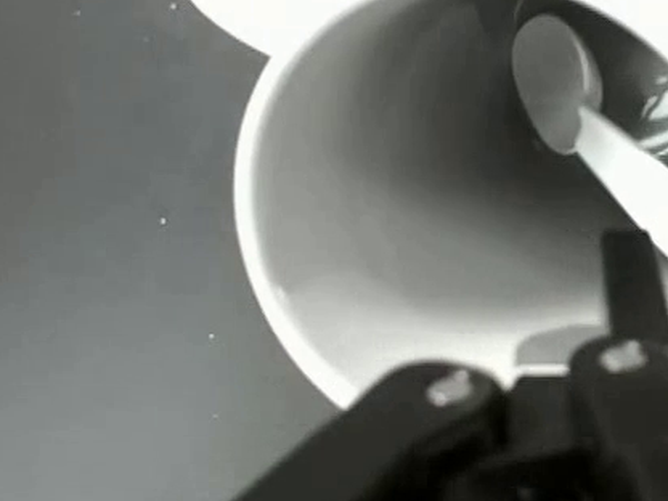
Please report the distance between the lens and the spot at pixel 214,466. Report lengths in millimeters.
The spot at pixel 214,466 sits about 391 mm away.
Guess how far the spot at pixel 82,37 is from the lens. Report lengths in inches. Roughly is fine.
Close to 14 in.
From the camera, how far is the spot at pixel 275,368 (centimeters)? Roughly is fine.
Roughly 37 cm.
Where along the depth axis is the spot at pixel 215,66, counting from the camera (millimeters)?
Roughly 336 mm from the viewpoint.
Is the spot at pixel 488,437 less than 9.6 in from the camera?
yes
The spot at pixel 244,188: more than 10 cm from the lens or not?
yes
